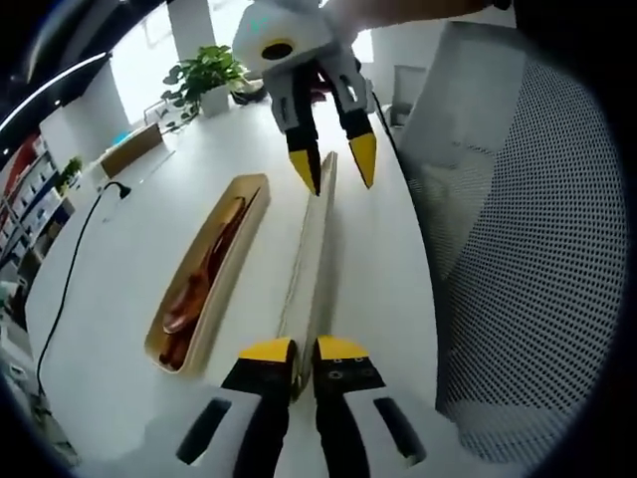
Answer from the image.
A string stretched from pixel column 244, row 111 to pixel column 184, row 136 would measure 0.25 meters.
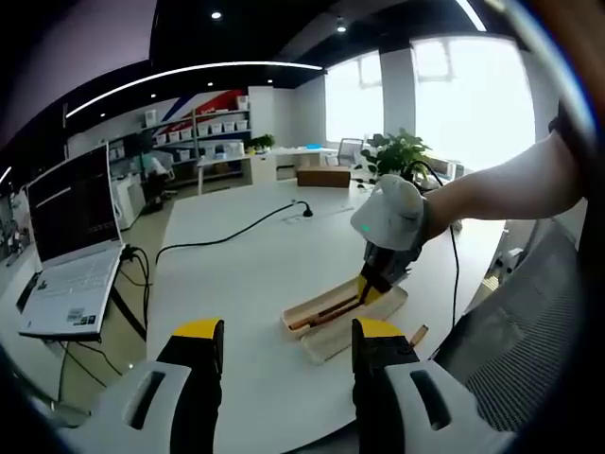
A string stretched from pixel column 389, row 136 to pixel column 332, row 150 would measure 2.42 meters.
